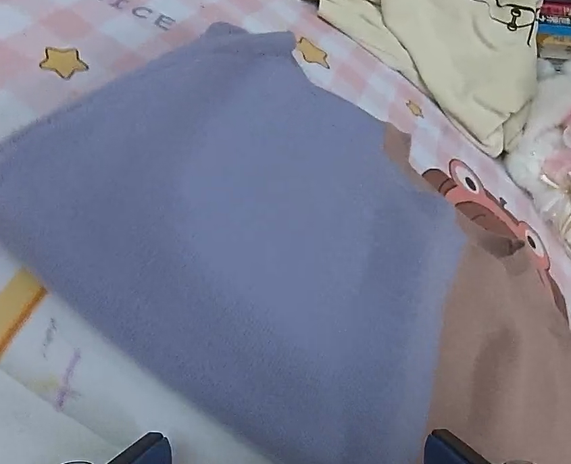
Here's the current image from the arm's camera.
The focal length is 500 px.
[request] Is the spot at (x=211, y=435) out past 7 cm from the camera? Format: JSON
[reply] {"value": true}
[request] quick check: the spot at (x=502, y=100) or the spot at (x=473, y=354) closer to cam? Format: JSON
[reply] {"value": "spot at (x=473, y=354)"}
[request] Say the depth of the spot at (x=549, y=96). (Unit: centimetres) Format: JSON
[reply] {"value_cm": 45}
